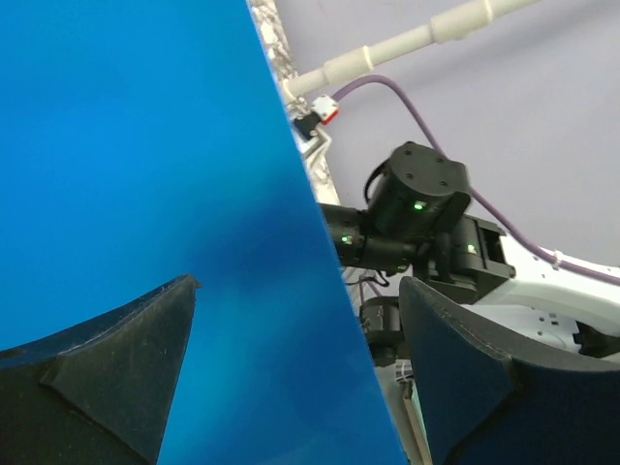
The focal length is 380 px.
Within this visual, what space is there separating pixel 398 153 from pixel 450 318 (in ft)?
0.72

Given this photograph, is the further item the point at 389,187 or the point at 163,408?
the point at 389,187

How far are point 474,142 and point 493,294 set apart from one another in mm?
414

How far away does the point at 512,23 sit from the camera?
61.8cm

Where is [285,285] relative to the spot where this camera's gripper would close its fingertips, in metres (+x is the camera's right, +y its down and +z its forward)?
(-0.007, 0.005, 0.041)

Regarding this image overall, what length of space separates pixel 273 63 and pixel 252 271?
1.857ft

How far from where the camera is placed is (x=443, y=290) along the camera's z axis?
340mm

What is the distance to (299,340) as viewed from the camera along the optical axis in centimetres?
19.1

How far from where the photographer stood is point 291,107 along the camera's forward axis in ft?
2.19

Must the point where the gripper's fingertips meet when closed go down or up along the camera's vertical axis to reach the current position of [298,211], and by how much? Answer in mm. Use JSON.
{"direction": "up", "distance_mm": 31}

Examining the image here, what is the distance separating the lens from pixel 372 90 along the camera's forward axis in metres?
0.73

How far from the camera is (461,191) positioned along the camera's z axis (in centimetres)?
28.9

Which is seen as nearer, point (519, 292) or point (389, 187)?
point (389, 187)

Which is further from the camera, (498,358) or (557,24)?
(557,24)

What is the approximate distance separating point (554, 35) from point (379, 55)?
328mm

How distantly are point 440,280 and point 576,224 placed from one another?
19.34 inches

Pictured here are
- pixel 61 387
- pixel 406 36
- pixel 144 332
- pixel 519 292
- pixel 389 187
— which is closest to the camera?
pixel 61 387

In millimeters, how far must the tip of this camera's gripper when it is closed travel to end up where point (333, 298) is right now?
47

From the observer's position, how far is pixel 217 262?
0.616 feet

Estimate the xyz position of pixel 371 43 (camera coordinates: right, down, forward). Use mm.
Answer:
(109, -363, 705)

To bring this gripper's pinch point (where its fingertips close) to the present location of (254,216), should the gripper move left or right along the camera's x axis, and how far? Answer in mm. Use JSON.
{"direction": "left", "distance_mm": 23}

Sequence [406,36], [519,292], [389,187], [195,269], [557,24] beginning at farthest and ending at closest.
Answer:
[557,24]
[406,36]
[519,292]
[389,187]
[195,269]

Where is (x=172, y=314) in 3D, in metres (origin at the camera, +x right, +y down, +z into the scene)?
(-0.046, 0.025, 0.124)

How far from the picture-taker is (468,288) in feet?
1.10

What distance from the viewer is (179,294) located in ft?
0.43

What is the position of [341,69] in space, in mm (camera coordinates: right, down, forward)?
(39, -230, 517)

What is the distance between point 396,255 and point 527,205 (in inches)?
18.73
